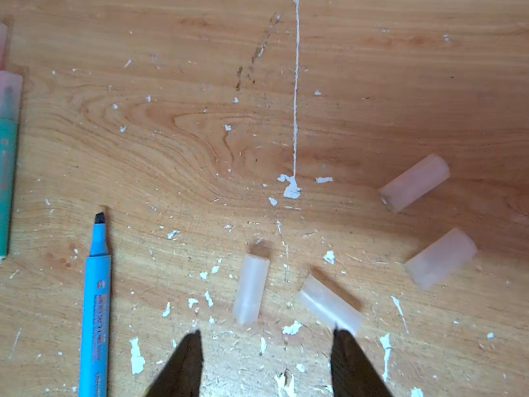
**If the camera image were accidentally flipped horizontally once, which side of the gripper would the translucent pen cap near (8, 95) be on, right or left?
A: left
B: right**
B

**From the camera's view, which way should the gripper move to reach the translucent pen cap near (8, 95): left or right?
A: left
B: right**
A

